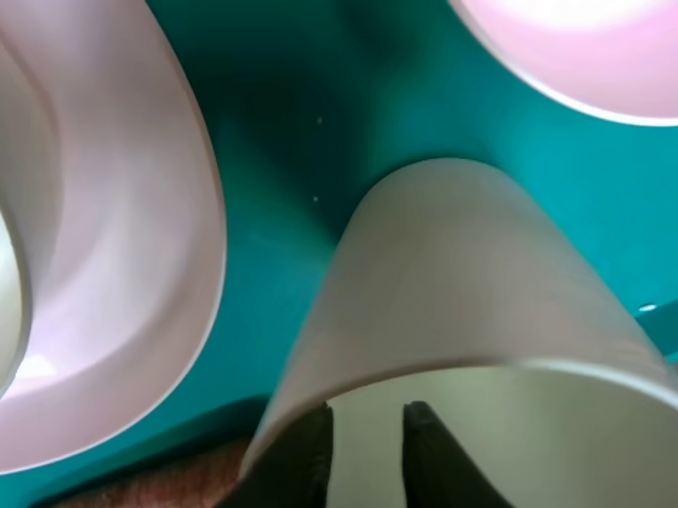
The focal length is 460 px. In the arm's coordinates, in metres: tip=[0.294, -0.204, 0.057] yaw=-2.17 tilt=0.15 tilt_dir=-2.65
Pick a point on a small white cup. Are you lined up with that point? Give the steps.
Small white cup: pixel (465, 268)
Where the gripper would land: (341, 266)
Offset right in the image ~ 0.017 m
Offset up in the image ~ 0.036 m
Image right, in the arm's axes = (cos(yaw), sin(yaw)) = (cos(-2.17), sin(-2.17)) = (-0.564, -0.826)
Image up, in the arm's axes = (-sin(yaw), cos(yaw)) = (0.826, -0.564)
Move = offset right * image right + offset up * image up = 0.017 * (-0.564, -0.826) + 0.036 * (0.826, -0.564) = (0.020, -0.034) m
Goal = tip + move = (0.294, -0.204) + (0.020, -0.034) = (0.314, -0.238) m
Distance to move = sqrt(0.020**2 + (-0.034)**2) = 0.039 m
Lined up (within 0.02 m)? 0.039 >= 0.02, so no
